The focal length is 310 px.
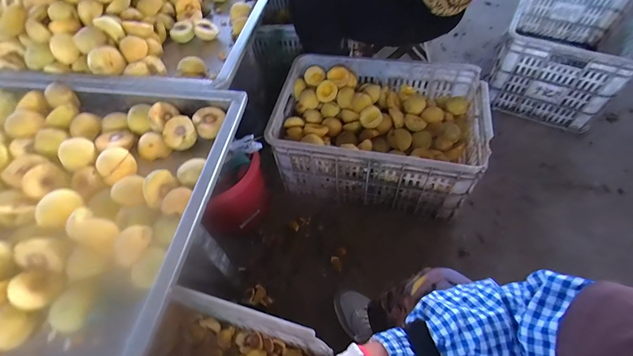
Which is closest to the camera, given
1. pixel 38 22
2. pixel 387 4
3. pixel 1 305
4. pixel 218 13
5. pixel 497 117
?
pixel 1 305

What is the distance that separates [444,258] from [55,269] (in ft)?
3.02

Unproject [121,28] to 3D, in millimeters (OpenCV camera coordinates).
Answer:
(-423, -325, 684)

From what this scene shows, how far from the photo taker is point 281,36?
42.12 inches

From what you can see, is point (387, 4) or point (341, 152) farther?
point (387, 4)

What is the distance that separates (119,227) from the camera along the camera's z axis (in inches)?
18.94

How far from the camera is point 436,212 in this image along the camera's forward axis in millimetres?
880

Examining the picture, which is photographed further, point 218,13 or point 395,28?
point 395,28

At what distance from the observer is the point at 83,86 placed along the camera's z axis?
637 millimetres

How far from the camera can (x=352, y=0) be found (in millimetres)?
1056

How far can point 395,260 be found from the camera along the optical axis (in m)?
1.00

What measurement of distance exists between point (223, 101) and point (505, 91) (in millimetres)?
1028

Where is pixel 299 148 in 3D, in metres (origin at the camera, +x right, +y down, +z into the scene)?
(-0.041, -0.072, 0.769)

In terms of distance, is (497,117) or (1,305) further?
(497,117)

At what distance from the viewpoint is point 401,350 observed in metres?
0.29

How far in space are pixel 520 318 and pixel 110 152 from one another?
0.62 m

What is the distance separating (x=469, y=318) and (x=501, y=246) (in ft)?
2.49

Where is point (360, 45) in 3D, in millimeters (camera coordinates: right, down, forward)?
(179, -541, 1285)

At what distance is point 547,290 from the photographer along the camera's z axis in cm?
28.5

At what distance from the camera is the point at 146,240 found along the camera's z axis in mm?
455

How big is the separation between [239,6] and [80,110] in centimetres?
45.8

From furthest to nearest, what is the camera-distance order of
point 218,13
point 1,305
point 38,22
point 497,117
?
1. point 497,117
2. point 218,13
3. point 38,22
4. point 1,305

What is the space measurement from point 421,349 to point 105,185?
0.53 metres
